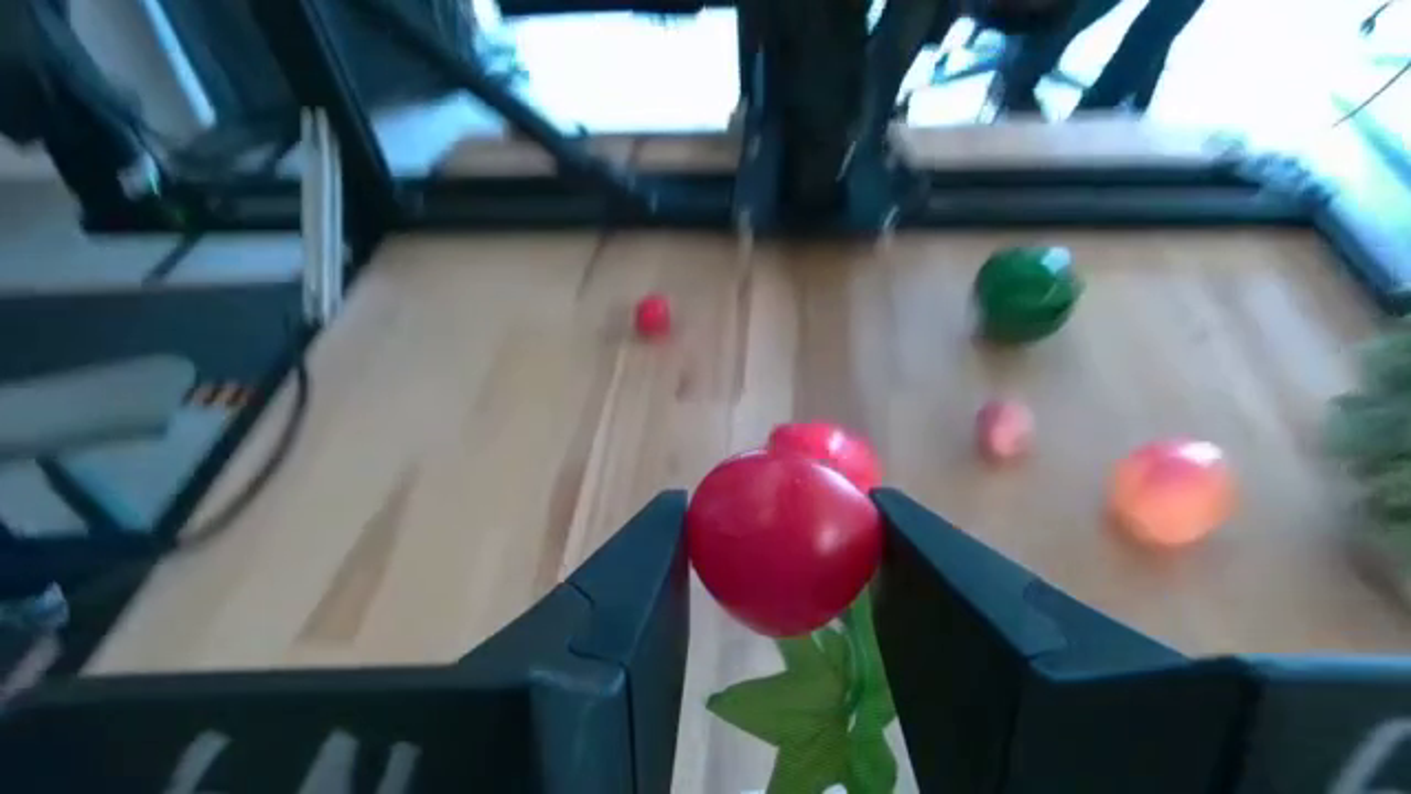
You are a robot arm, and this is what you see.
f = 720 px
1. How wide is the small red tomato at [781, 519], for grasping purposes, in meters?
0.025 m.
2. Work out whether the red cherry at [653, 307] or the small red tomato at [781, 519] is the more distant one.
The red cherry.
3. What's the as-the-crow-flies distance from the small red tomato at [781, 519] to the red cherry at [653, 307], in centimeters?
41.3 cm.
